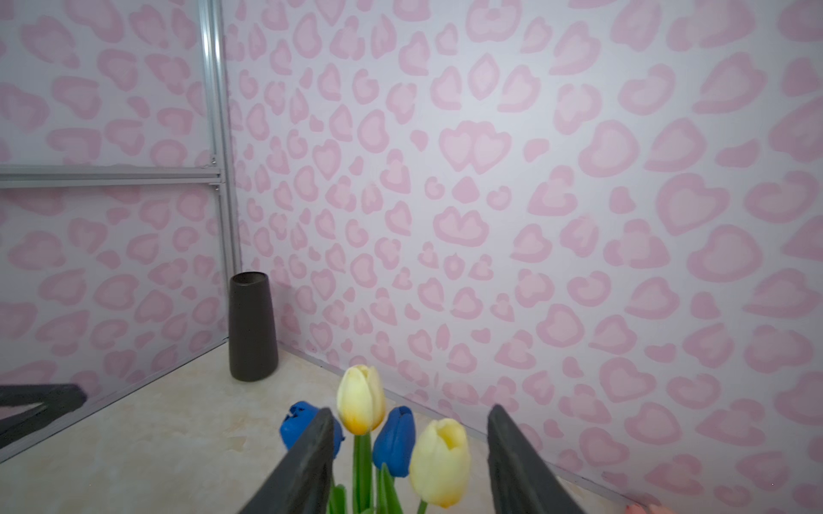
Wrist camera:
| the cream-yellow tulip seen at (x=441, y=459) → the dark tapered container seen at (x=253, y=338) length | 56.6 centimeters |
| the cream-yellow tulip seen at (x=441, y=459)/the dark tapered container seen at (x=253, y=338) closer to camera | the cream-yellow tulip |
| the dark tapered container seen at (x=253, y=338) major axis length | 22.0 centimeters |
